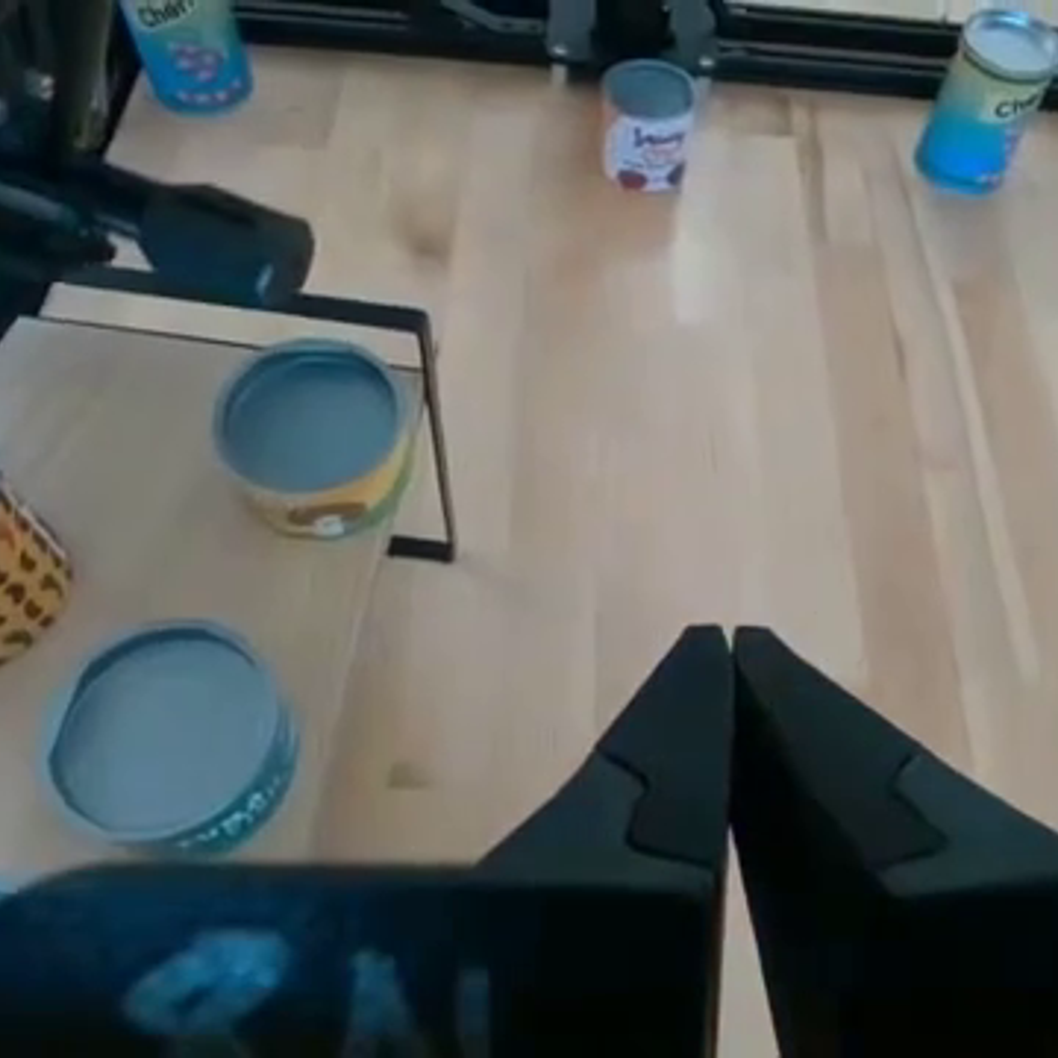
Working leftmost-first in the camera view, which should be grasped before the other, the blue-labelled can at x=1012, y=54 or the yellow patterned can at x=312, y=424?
the yellow patterned can
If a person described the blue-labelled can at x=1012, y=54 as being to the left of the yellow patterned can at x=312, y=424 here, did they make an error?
yes
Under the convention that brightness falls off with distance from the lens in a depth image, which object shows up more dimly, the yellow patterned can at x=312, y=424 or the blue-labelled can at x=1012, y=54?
the blue-labelled can
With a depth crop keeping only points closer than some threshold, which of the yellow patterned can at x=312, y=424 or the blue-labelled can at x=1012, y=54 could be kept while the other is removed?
the yellow patterned can
